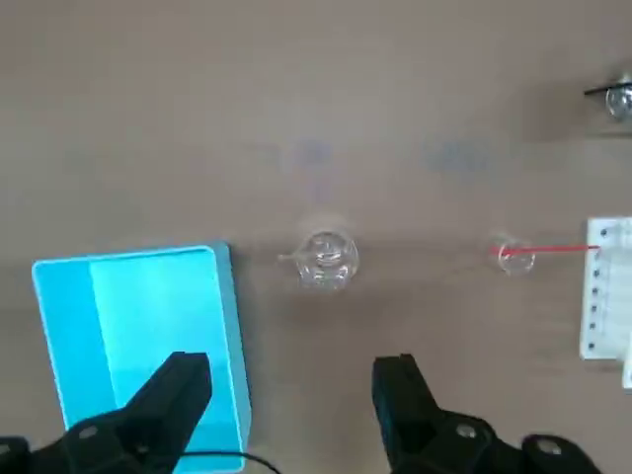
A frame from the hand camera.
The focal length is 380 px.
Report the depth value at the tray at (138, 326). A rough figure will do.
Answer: 0.60m
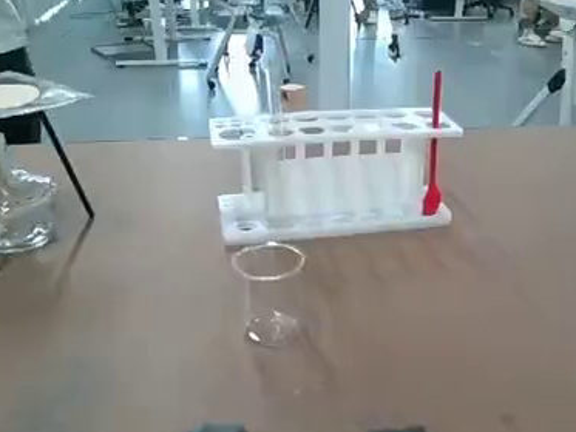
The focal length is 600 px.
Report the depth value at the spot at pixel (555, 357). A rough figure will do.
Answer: 0.39m
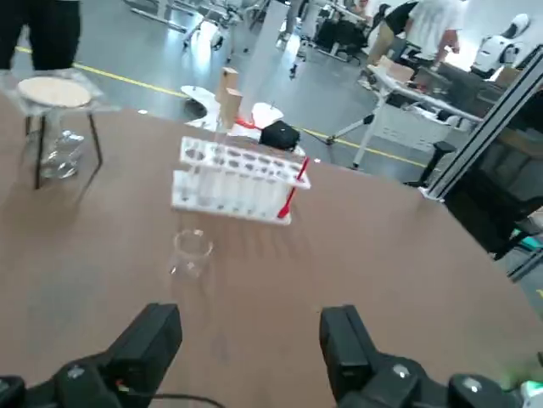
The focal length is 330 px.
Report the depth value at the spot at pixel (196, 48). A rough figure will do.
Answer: 3.74m
